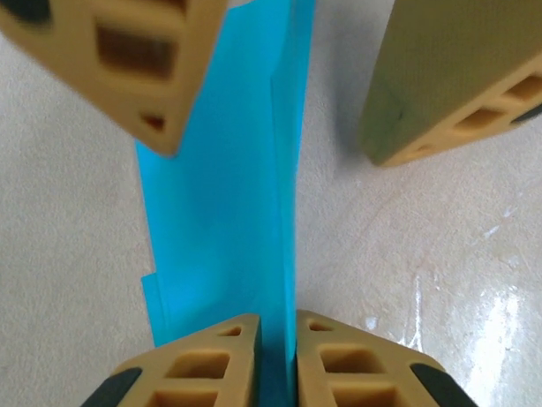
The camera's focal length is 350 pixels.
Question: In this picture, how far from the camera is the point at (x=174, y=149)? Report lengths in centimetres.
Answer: 7.1 cm

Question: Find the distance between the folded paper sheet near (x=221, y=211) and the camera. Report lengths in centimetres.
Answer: 10.9 cm

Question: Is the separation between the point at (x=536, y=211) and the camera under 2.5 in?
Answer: No

